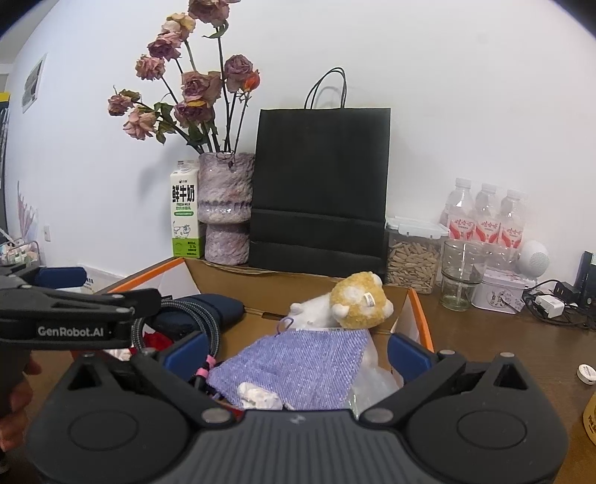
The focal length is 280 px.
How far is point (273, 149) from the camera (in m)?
0.49
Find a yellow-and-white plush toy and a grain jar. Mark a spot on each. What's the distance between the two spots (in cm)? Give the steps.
Yellow-and-white plush toy: at (358, 301), depth ≈ 24.5 cm
Grain jar: at (414, 241), depth ≈ 45.8 cm
Difference across the image ≈ 17.0 cm
Depth difference = 45.8 - 24.5 = 21.3 cm
Total distance = sqrt(difference across the image^2 + depth difference^2) = sqrt(17.0^2 + 21.3^2) = 27.3 cm
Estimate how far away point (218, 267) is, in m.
0.39
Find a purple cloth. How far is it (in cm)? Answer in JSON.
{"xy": [311, 368], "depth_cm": 19.9}
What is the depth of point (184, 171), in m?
0.57
